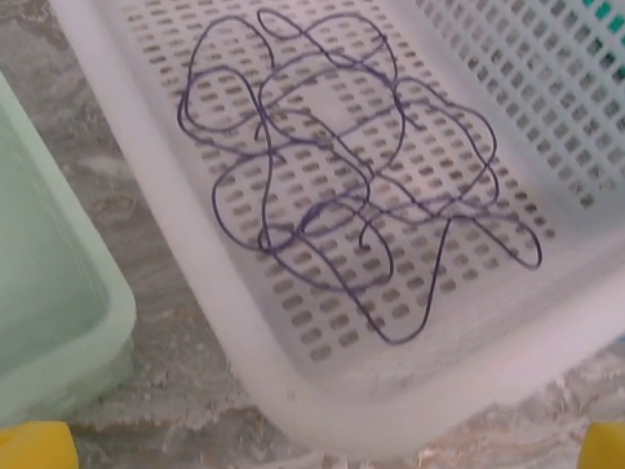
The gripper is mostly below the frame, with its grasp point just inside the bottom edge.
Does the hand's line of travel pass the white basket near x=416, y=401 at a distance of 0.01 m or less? no
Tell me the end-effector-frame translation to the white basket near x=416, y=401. right by 0.025 m / down by 0.021 m / forward by 0.039 m
